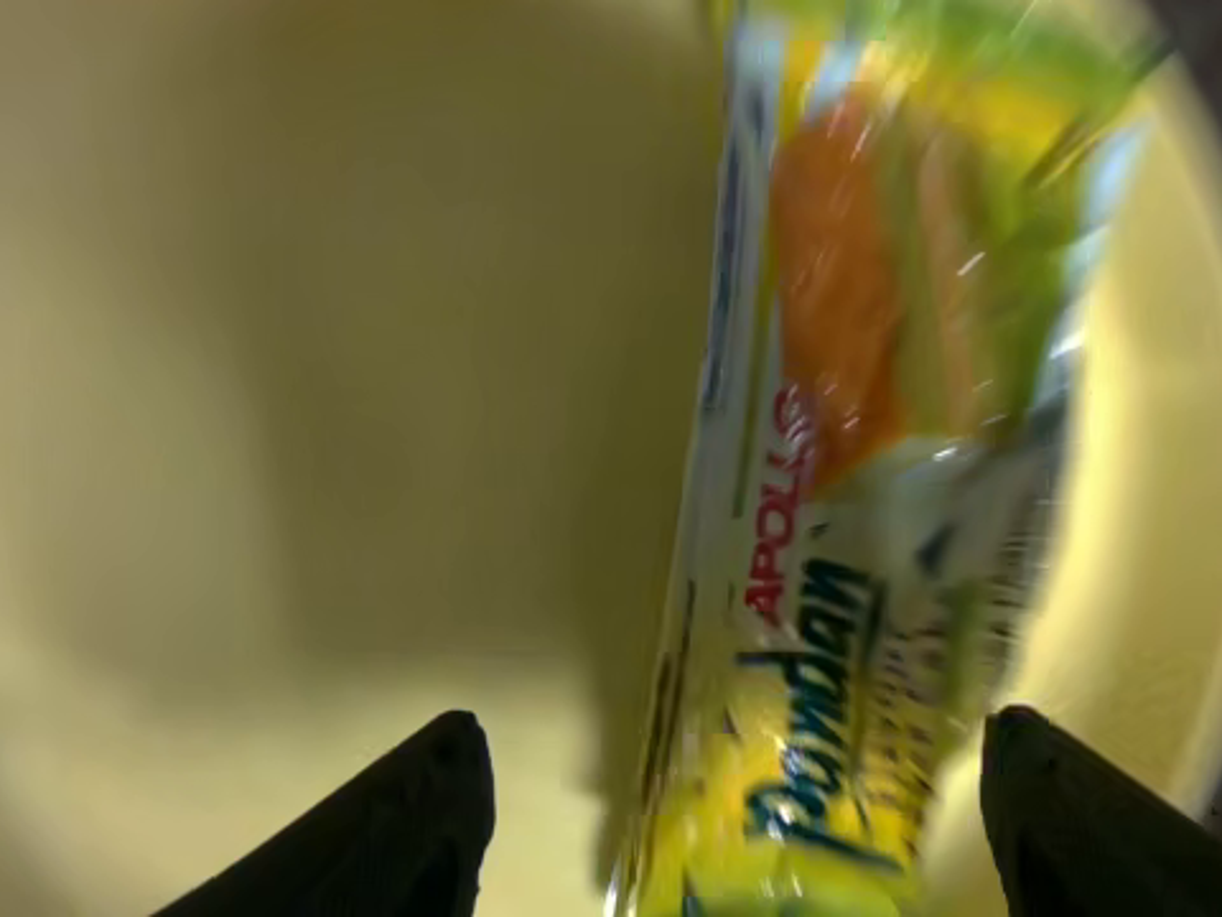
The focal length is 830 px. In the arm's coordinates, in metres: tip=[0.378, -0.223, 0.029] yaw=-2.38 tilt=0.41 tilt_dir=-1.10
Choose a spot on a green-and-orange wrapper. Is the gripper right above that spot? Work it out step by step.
Green-and-orange wrapper: pixel (877, 459)
Spot straight below the gripper: (705, 697)
Gap right in the image ~ 0.024 m
Gap up in the image ~ 0.032 m
Image right, in the arm's axes = (cos(yaw), sin(yaw)) = (cos(-2.38), sin(-2.38)) = (-0.724, -0.690)
Image up, in the arm's axes = (-sin(yaw), cos(yaw)) = (0.690, -0.724)
Move = gap right * image right + gap up * image up = 0.024 * (-0.724, -0.690) + 0.032 * (0.690, -0.724) = (0.005, -0.040) m
Target = tip + move = (0.378, -0.223) + (0.005, -0.040) = (0.383, -0.263) m
Length of the move = sqrt(0.005**2 + (-0.040)**2) = 0.040 m
Lined up (within 0.02 m)? 0.040 >= 0.02, so no
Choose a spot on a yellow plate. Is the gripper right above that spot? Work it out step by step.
Yellow plate: pixel (212, 383)
Spot straight below the gripper: (705, 697)
Gap right in the image ~ -0.066 m
Gap up in the image ~ 0.042 m
Image right, in the arm's axes = (cos(yaw), sin(yaw)) = (cos(-2.38), sin(-2.38)) = (-0.724, -0.690)
Image up, in the arm's axes = (-sin(yaw), cos(yaw)) = (0.690, -0.724)
Move = gap right * image right + gap up * image up = -0.066 * (-0.724, -0.690) + 0.042 * (0.690, -0.724) = (0.077, 0.015) m
Target = tip + move = (0.378, -0.223) + (0.077, 0.015) = (0.455, -0.208) m
Length of the move = sqrt(0.077**2 + 0.015**2) = 0.078 m
Lined up (within 0.02 m)? 0.078 >= 0.02, so no
